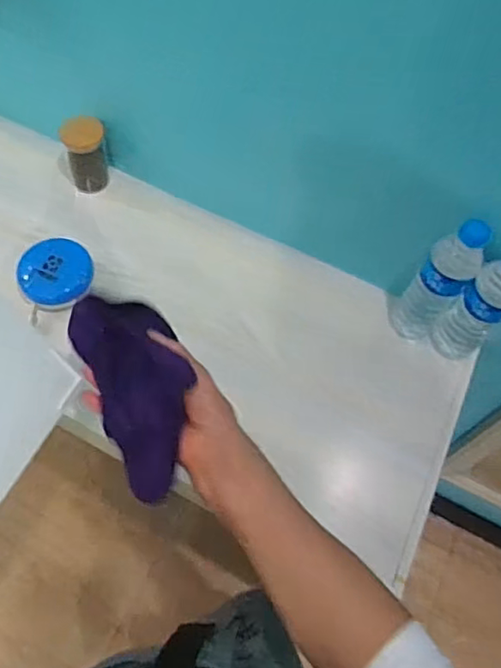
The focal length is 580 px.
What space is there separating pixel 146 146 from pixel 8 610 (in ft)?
3.38

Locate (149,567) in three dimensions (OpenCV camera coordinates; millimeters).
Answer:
(-224, 513, 1318)

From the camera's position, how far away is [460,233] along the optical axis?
0.69 metres

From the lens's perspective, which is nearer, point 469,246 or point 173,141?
point 469,246

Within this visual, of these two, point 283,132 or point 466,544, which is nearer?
point 283,132

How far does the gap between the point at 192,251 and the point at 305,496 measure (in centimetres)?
38.5

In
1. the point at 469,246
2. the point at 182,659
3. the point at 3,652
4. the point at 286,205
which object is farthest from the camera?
the point at 3,652

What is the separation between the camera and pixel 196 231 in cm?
89.4

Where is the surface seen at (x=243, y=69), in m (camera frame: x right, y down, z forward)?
(-0.011, -0.410, 0.869)

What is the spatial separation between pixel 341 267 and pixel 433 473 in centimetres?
32.0

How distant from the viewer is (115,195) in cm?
90.7

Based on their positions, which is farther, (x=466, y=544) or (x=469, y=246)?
(x=466, y=544)

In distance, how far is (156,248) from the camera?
2.873 feet

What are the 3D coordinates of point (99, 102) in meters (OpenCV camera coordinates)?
(-0.242, -0.373, 0.901)

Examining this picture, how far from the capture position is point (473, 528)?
1.38m

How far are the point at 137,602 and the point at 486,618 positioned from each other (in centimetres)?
76.9

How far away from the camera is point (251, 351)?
2.702 ft

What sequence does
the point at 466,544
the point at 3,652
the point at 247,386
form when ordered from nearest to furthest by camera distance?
the point at 247,386, the point at 3,652, the point at 466,544

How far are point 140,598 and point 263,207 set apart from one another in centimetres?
90.5

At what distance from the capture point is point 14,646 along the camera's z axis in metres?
1.26

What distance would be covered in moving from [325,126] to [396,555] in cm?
59.1

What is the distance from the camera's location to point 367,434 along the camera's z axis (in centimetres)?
77.7

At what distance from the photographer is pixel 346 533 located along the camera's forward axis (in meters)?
0.73
